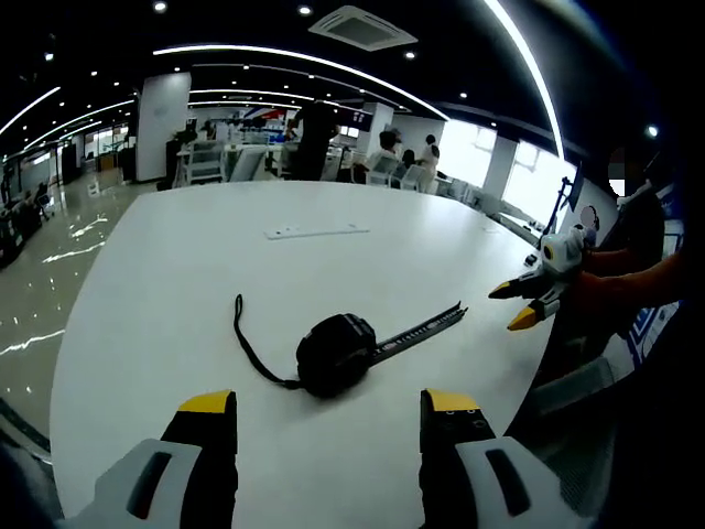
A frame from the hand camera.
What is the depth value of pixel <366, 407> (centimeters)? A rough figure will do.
24cm.

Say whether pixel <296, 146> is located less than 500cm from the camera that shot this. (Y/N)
Y

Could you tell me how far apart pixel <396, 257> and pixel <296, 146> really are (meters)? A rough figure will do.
About 2.78m, straight-line.

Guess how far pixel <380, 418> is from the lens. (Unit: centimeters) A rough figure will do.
That's 23cm.

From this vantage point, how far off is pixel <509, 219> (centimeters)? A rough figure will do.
Maybe 230cm.

